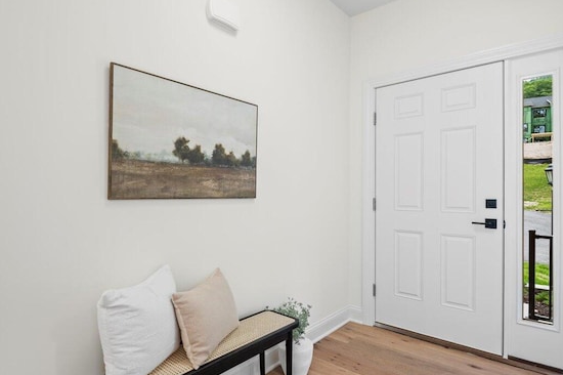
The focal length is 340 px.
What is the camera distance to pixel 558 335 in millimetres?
2314

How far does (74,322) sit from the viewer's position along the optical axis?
137cm

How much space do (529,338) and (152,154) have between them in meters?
2.80

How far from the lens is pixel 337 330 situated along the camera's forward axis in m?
2.99

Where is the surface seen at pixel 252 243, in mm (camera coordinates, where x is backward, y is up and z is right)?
(-2232, -373, -196)

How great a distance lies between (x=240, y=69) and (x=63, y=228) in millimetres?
1383

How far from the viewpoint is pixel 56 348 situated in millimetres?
1322

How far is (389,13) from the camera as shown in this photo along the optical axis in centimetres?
308

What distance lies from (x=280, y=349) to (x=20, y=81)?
2047mm

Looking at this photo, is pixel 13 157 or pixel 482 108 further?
pixel 482 108

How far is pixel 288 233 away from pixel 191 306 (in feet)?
3.70

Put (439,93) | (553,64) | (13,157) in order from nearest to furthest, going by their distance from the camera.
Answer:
(13,157) → (553,64) → (439,93)

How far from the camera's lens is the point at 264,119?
233 cm

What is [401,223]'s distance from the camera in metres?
3.00

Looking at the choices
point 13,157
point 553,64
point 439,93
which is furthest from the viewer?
point 439,93

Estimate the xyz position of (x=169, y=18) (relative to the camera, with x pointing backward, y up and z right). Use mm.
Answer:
(-1749, 879, -587)

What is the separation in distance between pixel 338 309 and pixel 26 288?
248cm

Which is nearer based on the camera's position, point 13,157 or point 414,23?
point 13,157

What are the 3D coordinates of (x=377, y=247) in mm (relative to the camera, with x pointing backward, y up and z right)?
(-3135, -556, 882)

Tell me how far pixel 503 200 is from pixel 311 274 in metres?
1.54

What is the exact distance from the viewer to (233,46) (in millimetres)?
2118

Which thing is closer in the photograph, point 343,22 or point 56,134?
point 56,134

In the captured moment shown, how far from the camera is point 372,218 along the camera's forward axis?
10.3 ft
